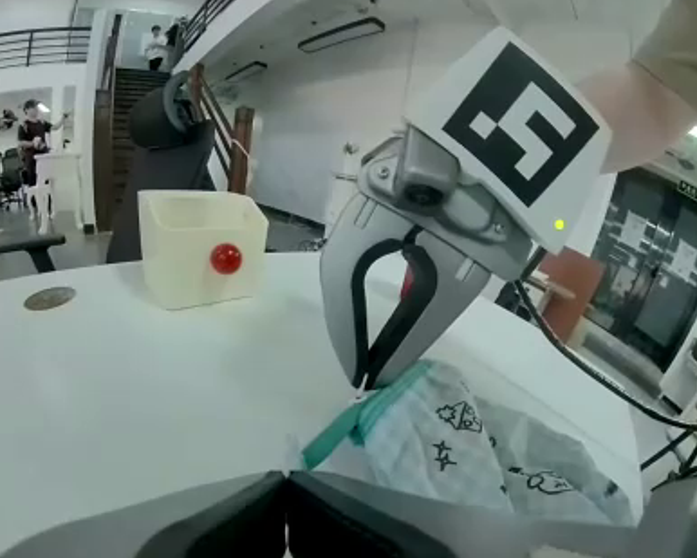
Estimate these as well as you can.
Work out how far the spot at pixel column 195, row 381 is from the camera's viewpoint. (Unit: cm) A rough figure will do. 15
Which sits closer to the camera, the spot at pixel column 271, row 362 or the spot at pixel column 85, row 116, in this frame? spot at pixel column 271, row 362
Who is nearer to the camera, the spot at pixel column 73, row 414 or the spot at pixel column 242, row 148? spot at pixel column 73, row 414
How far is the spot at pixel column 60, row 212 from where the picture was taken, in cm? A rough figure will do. 211
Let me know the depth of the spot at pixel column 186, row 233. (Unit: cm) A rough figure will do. 21
